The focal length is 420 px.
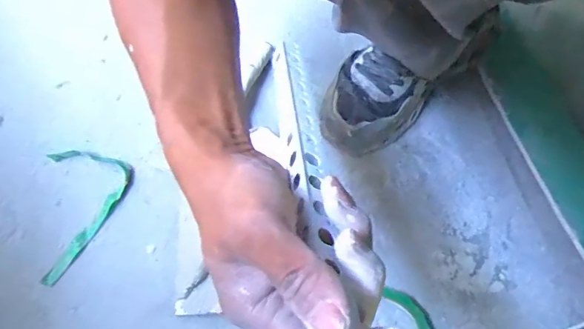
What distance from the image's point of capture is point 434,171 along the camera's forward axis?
504 mm

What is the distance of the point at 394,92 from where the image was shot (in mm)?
473

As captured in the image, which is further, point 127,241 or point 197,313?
point 127,241

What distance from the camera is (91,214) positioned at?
19.65 inches

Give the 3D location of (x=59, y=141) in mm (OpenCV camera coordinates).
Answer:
(-292, -29, 532)

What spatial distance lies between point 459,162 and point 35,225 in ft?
1.684

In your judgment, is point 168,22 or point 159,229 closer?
point 168,22

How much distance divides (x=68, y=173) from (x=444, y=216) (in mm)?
458

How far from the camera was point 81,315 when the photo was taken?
0.460 m

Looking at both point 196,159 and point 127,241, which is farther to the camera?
point 127,241

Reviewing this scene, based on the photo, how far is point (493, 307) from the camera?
44.1 cm

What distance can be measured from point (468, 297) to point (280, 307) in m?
0.326

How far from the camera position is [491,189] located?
49.3 cm

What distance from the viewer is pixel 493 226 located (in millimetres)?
476

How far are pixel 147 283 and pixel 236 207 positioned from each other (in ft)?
1.083

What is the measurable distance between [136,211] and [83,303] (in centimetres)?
11.3

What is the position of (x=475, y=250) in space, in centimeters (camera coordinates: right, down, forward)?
(20.1, 9.4, 46.4)

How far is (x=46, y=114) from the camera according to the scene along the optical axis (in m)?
0.562

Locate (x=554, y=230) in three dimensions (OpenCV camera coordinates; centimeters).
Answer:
(29.0, 7.2, 46.8)

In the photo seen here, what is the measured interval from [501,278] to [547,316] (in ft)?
0.184

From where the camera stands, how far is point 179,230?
479 mm

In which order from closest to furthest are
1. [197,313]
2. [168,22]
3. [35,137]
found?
[168,22]
[197,313]
[35,137]

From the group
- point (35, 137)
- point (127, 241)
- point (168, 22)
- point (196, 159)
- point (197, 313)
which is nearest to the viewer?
point (196, 159)
